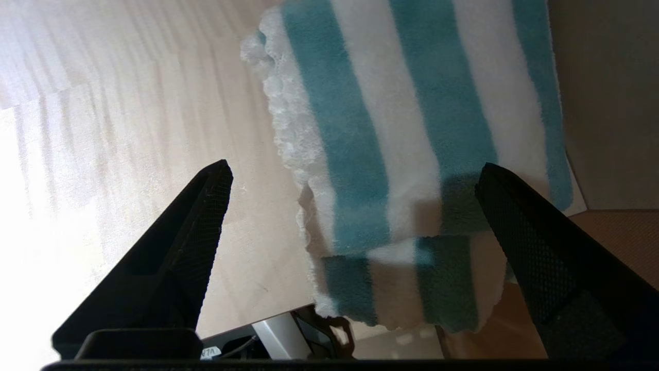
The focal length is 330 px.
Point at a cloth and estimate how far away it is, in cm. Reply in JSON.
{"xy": [412, 129], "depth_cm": 17.1}
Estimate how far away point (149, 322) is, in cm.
6.8
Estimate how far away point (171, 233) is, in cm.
8.5
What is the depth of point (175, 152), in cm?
23.6
